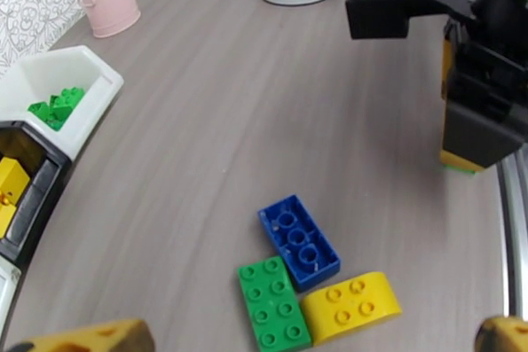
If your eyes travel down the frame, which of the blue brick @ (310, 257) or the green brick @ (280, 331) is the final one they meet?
The green brick
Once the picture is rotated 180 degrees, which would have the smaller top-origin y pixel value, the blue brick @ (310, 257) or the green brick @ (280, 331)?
The green brick
